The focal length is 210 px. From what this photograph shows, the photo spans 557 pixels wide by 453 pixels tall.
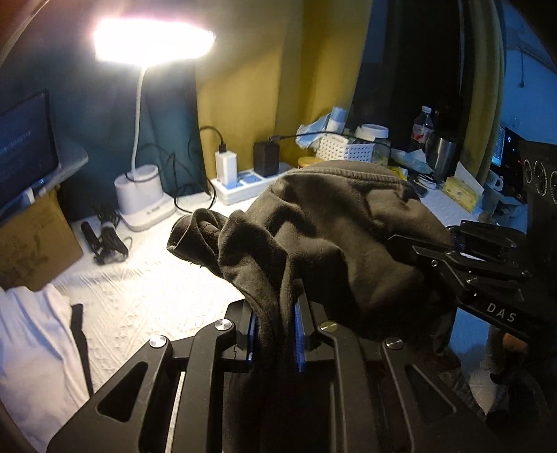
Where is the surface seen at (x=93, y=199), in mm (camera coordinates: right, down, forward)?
(-349, -61, 293)

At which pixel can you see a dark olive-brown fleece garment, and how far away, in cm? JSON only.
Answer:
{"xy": [334, 240], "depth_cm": 14.5}

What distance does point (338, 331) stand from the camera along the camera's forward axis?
0.252 feet

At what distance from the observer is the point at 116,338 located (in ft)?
0.538

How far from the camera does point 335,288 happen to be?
132 millimetres

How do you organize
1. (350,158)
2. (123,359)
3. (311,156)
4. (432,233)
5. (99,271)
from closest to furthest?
(432,233) → (123,359) → (99,271) → (350,158) → (311,156)

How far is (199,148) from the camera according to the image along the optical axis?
1.201 feet

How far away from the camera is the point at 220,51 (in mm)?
245

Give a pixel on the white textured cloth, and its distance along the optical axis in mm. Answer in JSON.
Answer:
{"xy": [139, 296], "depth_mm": 214}

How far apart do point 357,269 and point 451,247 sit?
3.07 inches

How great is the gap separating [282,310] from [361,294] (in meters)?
0.063

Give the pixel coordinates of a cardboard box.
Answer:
(31,244)

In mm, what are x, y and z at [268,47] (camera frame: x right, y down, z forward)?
(-13, -304, 258)

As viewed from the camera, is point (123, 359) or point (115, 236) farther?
point (115, 236)

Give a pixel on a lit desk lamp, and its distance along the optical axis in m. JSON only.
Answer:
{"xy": [144, 195], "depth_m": 0.323}

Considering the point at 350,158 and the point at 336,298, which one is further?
the point at 350,158

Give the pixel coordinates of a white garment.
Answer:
(35, 335)

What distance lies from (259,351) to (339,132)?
0.423 metres

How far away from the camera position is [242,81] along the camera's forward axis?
298 mm

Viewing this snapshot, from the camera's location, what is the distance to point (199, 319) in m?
0.205

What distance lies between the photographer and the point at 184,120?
317 mm

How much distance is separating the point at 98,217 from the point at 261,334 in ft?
1.350
